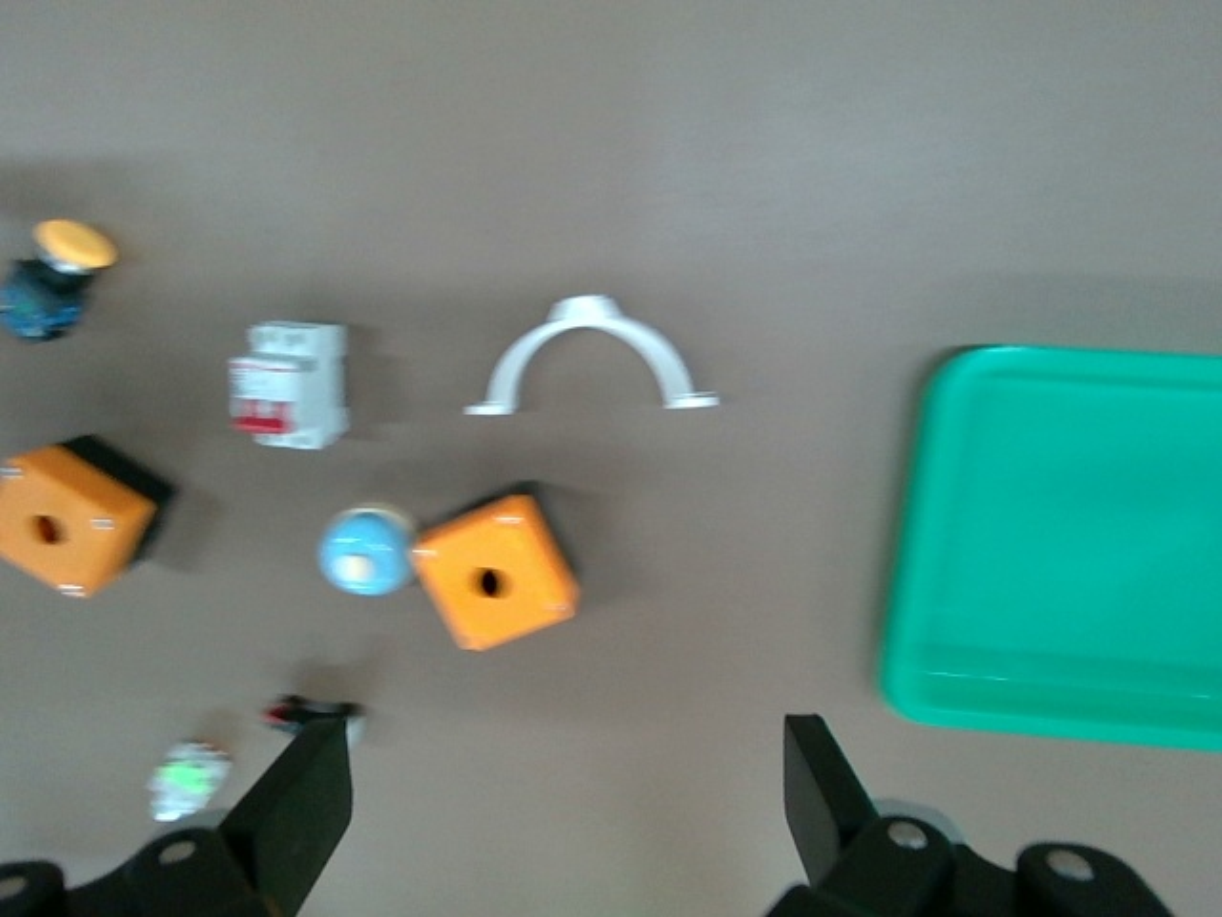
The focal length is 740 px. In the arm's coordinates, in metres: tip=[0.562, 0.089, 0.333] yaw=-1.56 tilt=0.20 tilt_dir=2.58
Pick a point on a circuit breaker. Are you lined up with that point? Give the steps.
Circuit breaker: pixel (287, 386)
Going straight down, the gripper lands at: (649, 409)
Offset right in the image ≈ -0.209 m
Offset up in the image ≈ 0.026 m
Image right, in the arm's axes = (cos(yaw), sin(yaw)) = (cos(-1.56), sin(-1.56)) = (0.011, -1.000)
Image up, in the arm's axes = (-sin(yaw), cos(yaw)) = (1.000, 0.011)
Move = offset right × image right + offset up × image up = -0.209 × (0.011, -1.000) + 0.026 × (1.000, 0.011) = (0.024, 0.209) m
Goal = tip + move = (0.562, 0.089) + (0.024, 0.209) = (0.586, 0.298) m
Length of the move = √(0.024² + 0.209²) = 0.210 m
Lined up (within 0.02 m)? 0.210 ≥ 0.02, so no
